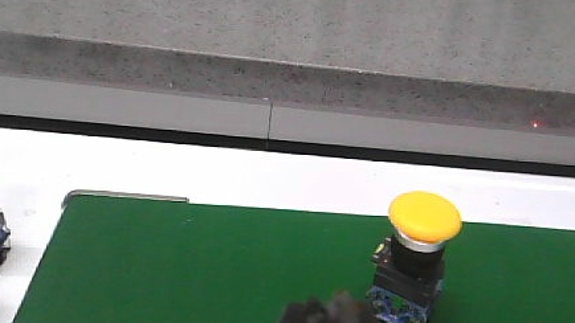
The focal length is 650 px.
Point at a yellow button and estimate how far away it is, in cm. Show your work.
Location: (424, 217)
Edges: (390, 205), (460, 229)
Span in the image = √((460 − 390)² + (229 − 205)²) = 74 px
True span ≈ 3.7 cm
Distance from the camera = focal length × true span / span in the image = 650 × 3.7 / 74 = 32.5 cm
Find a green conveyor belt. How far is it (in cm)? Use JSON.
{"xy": [154, 294], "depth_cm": 36.7}
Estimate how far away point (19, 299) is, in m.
0.441
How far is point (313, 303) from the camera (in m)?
0.117
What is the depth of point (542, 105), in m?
0.593
